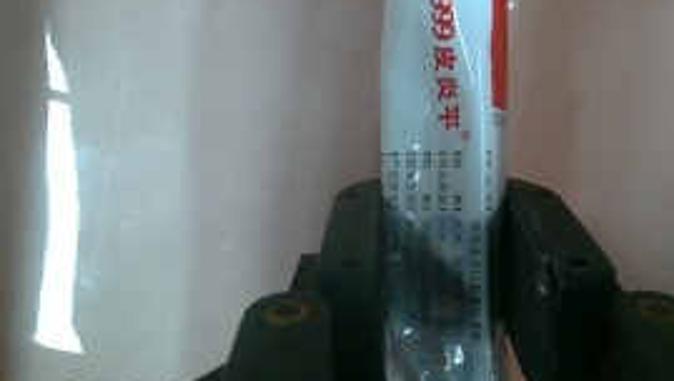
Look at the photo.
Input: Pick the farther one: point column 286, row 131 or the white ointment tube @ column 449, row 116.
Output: Point column 286, row 131
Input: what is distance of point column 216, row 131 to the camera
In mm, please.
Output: 151 mm
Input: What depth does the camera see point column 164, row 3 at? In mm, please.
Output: 143 mm
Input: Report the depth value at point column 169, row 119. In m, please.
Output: 0.148 m
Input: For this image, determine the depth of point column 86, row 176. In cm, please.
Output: 14.6 cm
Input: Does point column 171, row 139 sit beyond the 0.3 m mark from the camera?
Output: No
